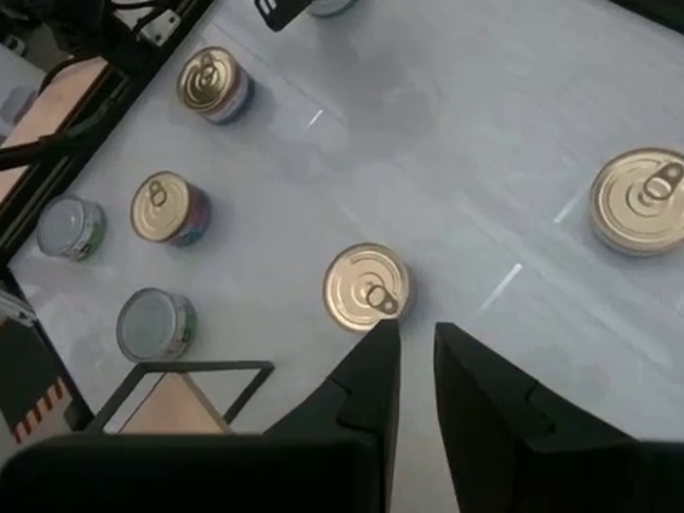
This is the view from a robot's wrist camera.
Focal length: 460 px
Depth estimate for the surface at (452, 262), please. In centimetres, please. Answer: 44.6 cm
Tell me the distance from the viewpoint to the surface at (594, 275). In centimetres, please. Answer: 39.1 cm
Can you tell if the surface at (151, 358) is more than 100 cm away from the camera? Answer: Nope
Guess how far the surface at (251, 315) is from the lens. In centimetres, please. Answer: 52.5 cm
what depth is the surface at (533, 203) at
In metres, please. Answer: 0.426 m
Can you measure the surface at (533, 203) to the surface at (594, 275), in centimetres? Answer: 8.7 cm
